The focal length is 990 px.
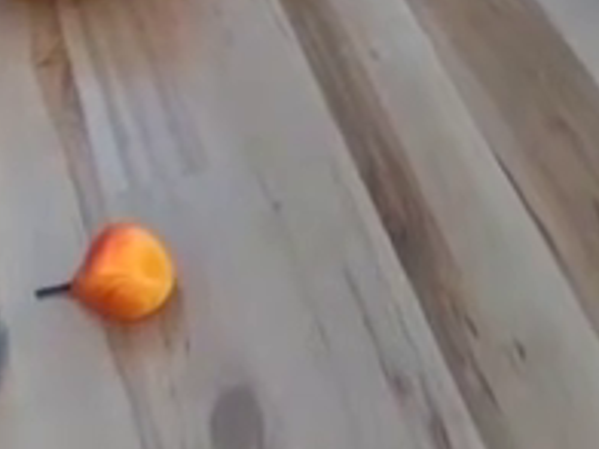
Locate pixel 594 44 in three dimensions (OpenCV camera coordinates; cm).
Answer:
(10.4, -6.3, 38.1)

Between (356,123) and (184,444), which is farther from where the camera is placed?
(356,123)

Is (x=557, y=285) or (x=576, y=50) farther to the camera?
(x=576, y=50)

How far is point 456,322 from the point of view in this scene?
0.313 metres

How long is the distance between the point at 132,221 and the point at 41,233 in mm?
34

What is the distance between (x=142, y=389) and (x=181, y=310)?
0.032 m

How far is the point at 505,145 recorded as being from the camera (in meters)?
0.356

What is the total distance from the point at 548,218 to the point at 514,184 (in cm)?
1.7

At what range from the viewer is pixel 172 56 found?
1.328 feet

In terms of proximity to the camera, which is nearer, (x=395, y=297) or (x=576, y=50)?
(x=395, y=297)

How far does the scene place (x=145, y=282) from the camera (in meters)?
0.312

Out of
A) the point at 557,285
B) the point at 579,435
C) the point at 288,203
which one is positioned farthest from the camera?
the point at 288,203

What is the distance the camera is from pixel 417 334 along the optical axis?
312 millimetres

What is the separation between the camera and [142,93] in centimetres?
39.3

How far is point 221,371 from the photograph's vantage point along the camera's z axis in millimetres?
311

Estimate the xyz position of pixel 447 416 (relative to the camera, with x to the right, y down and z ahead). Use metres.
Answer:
(0.043, 0.057, 0.293)

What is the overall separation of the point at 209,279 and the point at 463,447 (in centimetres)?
10.1

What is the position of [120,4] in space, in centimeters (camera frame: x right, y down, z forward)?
(-7.8, -9.4, 43.0)

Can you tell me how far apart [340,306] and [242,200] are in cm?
5.8

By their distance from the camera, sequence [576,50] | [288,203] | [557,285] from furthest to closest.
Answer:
[576,50] > [288,203] > [557,285]

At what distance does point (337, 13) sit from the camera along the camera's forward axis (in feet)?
1.338

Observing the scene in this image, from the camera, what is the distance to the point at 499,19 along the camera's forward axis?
0.395 m

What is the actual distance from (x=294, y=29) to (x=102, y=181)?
0.101 meters
